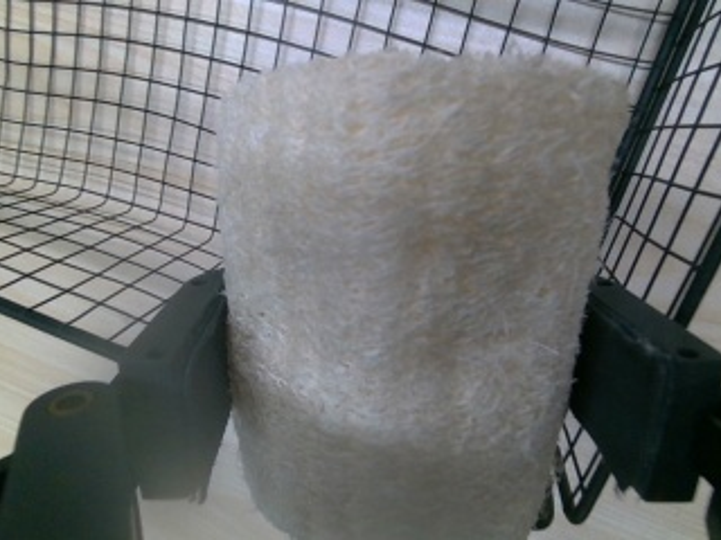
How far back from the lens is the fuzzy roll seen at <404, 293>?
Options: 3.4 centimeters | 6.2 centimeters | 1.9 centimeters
6.2 centimeters
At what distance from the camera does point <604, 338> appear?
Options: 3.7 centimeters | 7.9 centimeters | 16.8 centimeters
7.9 centimeters
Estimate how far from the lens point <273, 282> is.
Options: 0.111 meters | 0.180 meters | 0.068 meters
0.068 meters
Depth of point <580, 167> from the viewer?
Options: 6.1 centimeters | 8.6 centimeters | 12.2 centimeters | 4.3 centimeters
6.1 centimeters
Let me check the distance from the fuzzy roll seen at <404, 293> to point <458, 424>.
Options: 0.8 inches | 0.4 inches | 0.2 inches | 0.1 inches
0.8 inches
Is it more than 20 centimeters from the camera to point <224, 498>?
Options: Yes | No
Yes
